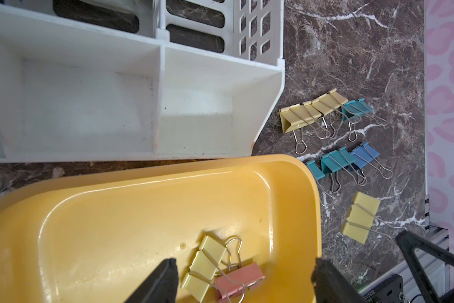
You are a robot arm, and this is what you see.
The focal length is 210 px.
offset to the white file organiser at (83, 95), gripper frame (centimetres; positive means right and up and forward):
-11.5, 5.5, 8.7
the storage box at (99, 240) z distance from camera (centimetres):
17.3
